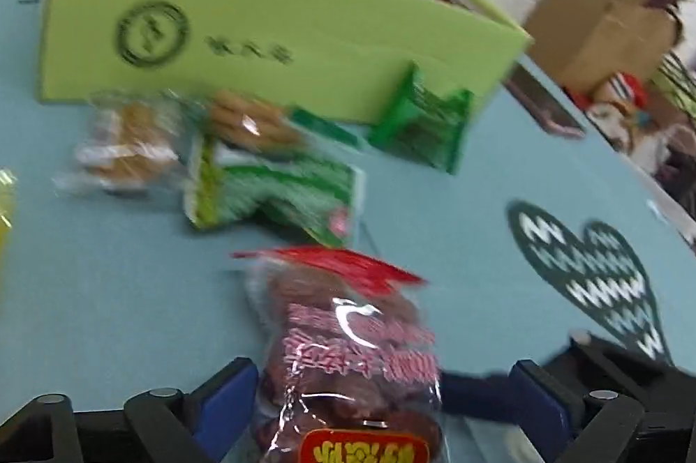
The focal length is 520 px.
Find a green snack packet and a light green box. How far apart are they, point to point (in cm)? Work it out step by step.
Green snack packet: pixel (307, 190), depth ~ 21.4 cm
Light green box: pixel (144, 11), depth ~ 19.5 cm
Difference in the image plane ~ 11.0 cm
Depth difference = 21.4 - 19.5 = 1.9 cm
Straight-line distance = sqrt(difference in the image plane**2 + depth difference**2) = sqrt(11.0**2 + 1.9**2) = 11.2 cm
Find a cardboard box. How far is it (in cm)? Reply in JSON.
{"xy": [590, 26], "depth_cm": 82.8}
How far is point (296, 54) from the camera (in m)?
0.254
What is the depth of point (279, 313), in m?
0.151
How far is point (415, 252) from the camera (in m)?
0.261
